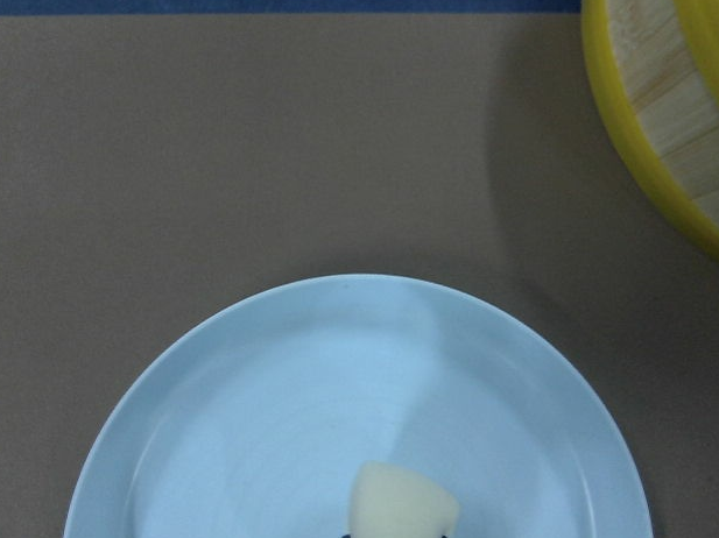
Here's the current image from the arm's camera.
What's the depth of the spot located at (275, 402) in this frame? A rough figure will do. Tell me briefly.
Somewhere near 19 cm.
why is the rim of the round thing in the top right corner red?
it isn't red, the rim there is yellow.
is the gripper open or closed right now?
the gripper's fingers can't be clearly seen here, so there's no telling.
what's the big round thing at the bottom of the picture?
a light blue plate
